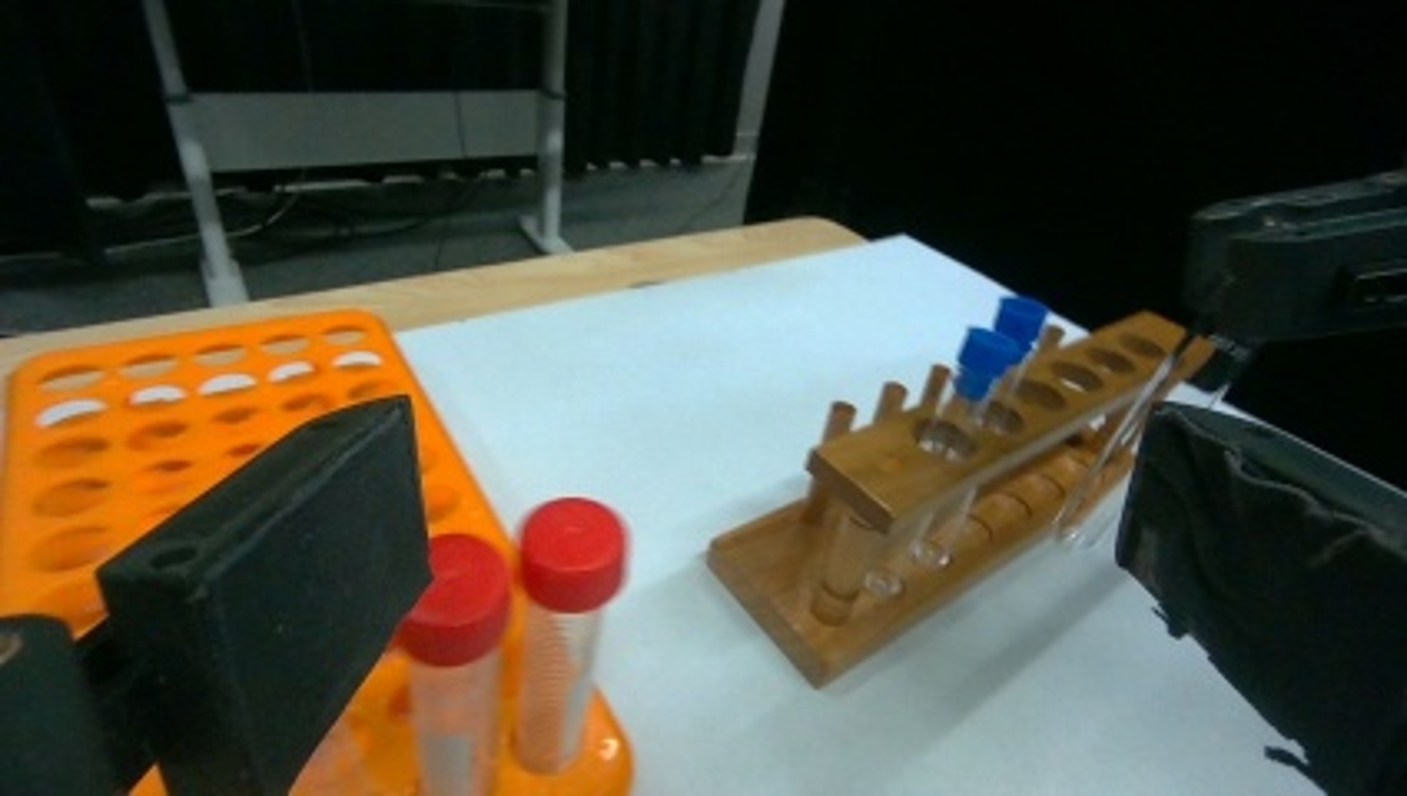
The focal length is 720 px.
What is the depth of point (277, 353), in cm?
28.6
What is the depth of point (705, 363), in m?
0.417
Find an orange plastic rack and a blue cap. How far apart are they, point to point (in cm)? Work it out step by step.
Orange plastic rack: at (147, 412), depth ≈ 24.6 cm
Blue cap: at (990, 356), depth ≈ 22.2 cm
Gap in the image plane ≈ 28.0 cm
Depth gap = 24.6 - 22.2 = 2.4 cm
Total distance = √(gap in the image plane² + depth gap²) = √(28.0² + 2.4²) = 28.1 cm
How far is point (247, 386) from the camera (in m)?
0.275
